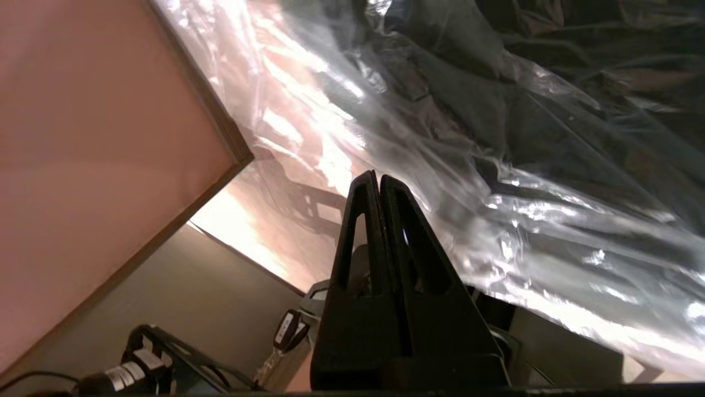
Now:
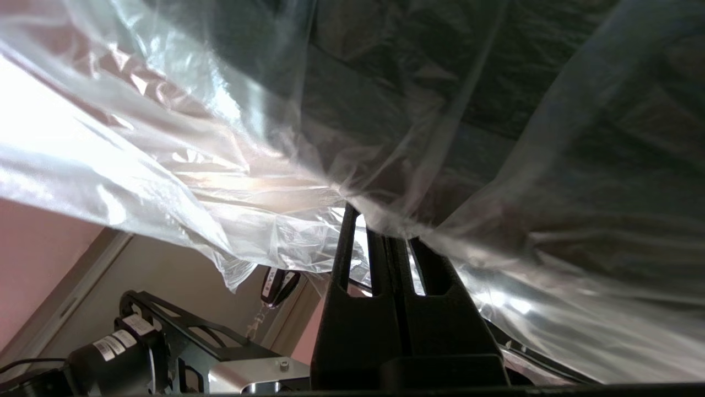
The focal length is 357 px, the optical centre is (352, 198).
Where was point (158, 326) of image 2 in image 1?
[168, 362]
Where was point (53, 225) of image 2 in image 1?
[80, 253]
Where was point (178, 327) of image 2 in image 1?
[189, 363]
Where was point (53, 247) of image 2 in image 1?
[75, 274]
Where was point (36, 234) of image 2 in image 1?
[64, 259]
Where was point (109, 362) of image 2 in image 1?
[119, 391]
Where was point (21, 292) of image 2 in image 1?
[35, 314]
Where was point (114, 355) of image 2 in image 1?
[124, 386]
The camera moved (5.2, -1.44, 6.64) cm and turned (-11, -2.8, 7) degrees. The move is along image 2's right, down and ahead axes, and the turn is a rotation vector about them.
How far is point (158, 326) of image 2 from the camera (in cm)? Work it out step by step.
In image 1: (168, 362)
Lens distortion: small
Corrected for the turn = (168, 362) rotated by (11, 2.8, -7) degrees = (217, 300)
Shift in x = 217 - 158 = 59 px
Pixels from centre = 217 - 352 = -135 px
Depth = (focal length · move right - pixels from centre · move ahead) / shift = (357 · 5.2 - (-135) · 6.64) / 59 = (1856.4 - (-896.4)) / 59 = 2752.8 / 59 = 46.7 cm
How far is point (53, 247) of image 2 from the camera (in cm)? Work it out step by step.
In image 1: (75, 274)
Lens distortion: small
Corrected for the turn = (75, 274) rotated by (11, 2.8, -7) degrees = (116, 233)
Shift in x = 116 - 53 = 63 px
Pixels from centre = 116 - 352 = -236 px
Depth = (focal length · move right - pixels from centre · move ahead) / shift = (357 · 5.2 - (-236) · 6.64) / 63 = (1856.4 - (-1567.04)) / 63 = 3423.44 / 63 = 54.3 cm
